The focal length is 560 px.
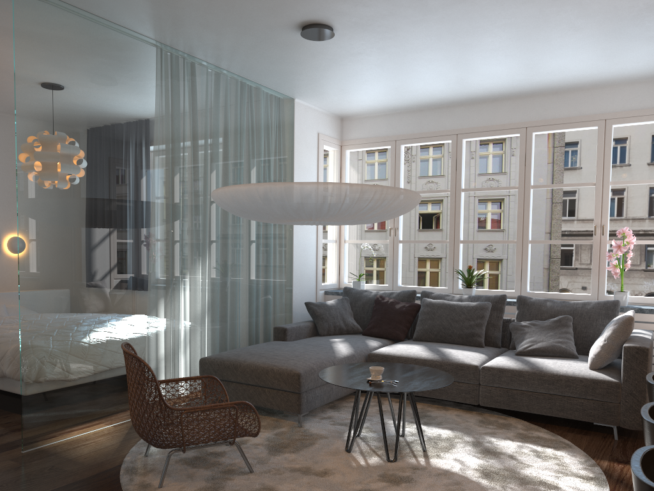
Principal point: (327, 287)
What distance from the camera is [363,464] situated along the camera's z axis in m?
3.29

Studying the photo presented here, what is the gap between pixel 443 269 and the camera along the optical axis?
208 ft

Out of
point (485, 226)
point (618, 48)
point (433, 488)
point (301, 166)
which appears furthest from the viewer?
point (485, 226)

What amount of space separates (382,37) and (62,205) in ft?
8.16

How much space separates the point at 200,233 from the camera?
4.66 metres

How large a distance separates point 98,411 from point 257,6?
2883 mm

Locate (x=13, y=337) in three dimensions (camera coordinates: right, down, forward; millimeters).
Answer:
(-2500, 392, 4506)

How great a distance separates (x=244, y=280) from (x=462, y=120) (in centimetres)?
278

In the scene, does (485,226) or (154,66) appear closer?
(154,66)

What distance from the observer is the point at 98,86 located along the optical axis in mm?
3783

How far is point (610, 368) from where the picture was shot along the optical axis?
13.4 feet

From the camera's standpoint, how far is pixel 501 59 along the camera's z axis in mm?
4496

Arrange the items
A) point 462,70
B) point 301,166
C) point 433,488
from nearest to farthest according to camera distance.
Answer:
point 433,488 → point 462,70 → point 301,166

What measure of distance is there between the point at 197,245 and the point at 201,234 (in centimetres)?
10

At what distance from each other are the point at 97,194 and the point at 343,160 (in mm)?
3335

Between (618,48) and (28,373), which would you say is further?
(618,48)

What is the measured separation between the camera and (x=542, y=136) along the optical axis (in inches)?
2237

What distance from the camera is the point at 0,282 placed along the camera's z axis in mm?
6536

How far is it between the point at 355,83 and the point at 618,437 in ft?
11.9

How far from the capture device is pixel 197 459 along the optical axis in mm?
3345

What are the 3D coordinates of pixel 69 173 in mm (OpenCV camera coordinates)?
(-1655, -734, 3628)

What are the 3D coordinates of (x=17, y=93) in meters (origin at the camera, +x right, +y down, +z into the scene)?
(-1.82, -1.15, 3.32)

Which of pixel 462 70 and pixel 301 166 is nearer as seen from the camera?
pixel 462 70
